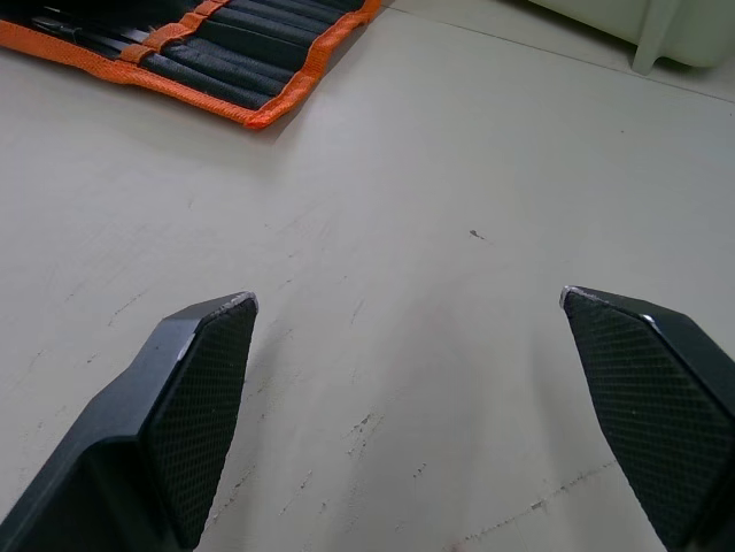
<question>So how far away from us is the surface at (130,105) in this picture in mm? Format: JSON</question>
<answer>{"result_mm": 178}</answer>
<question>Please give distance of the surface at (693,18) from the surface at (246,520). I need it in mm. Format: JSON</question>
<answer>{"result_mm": 287}</answer>
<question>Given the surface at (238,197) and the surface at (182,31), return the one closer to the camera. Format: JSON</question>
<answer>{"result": "surface at (238,197)"}</answer>
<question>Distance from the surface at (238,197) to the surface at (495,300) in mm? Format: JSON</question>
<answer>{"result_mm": 93}</answer>
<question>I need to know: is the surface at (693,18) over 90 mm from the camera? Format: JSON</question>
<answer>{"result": true}</answer>
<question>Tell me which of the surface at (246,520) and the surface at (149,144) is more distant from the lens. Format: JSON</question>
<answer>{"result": "surface at (149,144)"}</answer>
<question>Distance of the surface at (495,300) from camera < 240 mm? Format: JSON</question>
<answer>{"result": true}</answer>
